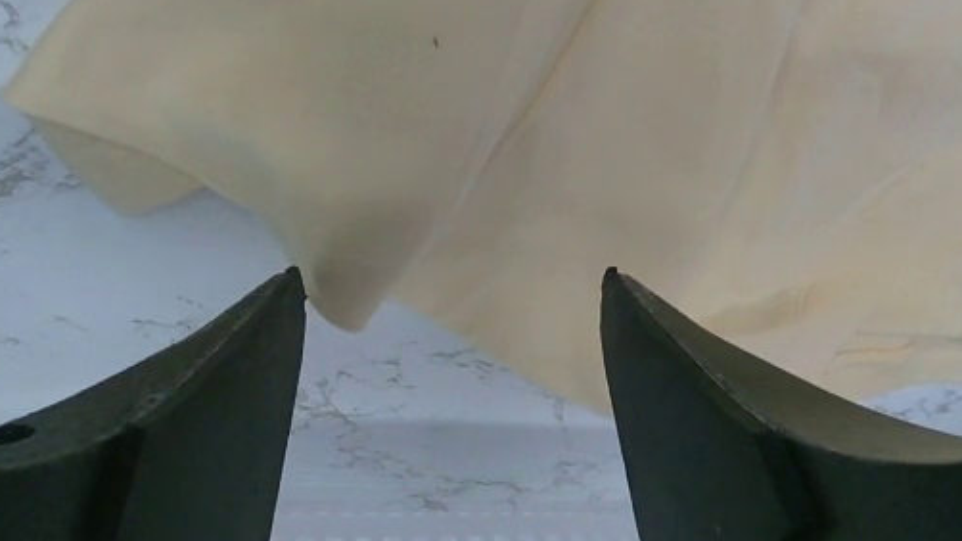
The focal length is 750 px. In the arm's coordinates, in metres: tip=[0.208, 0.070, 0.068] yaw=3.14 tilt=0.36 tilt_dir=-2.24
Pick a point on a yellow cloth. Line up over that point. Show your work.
Yellow cloth: at (516, 12)
Where the gripper would land: (408, 172)
Error right in the image: about 0.029 m
Error up in the image: about 0.037 m
Image right, in the arm's axes = (cos(yaw), sin(yaw)) = (cos(3.14), sin(3.14)) = (-1.000, 0.002)
Image up, in the arm's axes = (-sin(yaw), cos(yaw)) = (-0.002, -1.000)
Move = error right * image right + error up * image up = 0.029 * (-1.000, 0.002) + 0.037 * (-0.002, -1.000) = (-0.029, -0.037) m
New position = tip + move = (0.208, 0.070) + (-0.029, -0.037) = (0.179, 0.033) m
Distance to move = sqrt((-0.029)^2 + (-0.037)^2) = 0.047 m
Lined up to begin with (within 0.02 m)? 0.047 >= 0.02, so no
